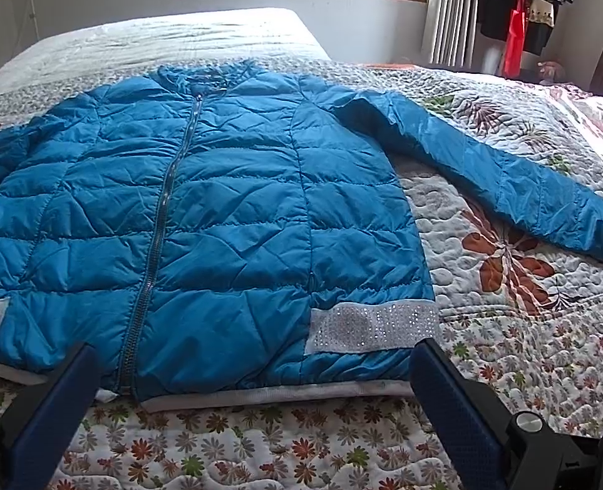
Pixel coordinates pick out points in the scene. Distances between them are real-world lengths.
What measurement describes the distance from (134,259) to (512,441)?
0.29 metres

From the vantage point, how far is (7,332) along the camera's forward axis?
0.22m

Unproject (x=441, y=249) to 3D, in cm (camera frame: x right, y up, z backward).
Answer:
(13.6, -0.5, -35.7)

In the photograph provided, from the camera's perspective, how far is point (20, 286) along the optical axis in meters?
0.27

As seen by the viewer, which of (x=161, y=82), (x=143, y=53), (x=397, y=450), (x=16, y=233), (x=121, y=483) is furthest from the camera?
(x=143, y=53)

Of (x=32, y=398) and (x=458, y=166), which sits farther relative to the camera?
(x=458, y=166)

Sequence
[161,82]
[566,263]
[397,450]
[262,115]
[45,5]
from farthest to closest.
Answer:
[45,5], [161,82], [262,115], [566,263], [397,450]

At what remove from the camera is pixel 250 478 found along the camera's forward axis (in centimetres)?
19.9

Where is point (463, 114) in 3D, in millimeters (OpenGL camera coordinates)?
(305, 234, -637)

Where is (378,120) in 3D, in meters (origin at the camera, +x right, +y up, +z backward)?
(0.099, 0.154, -0.457)

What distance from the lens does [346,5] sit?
6.198 feet

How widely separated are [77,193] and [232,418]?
0.910ft

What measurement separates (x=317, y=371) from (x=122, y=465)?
13.9 cm

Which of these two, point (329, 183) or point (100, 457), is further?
point (329, 183)

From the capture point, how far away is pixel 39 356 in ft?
0.70

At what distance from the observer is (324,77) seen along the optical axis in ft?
2.15

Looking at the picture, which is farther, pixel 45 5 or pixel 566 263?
pixel 45 5

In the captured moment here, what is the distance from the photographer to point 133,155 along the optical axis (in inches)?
15.72

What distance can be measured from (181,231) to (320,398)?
17.9cm

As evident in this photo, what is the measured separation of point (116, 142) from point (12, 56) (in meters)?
1.98

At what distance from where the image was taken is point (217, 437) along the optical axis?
0.21 m

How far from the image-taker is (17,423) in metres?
0.06

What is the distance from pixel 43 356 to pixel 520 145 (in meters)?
0.68
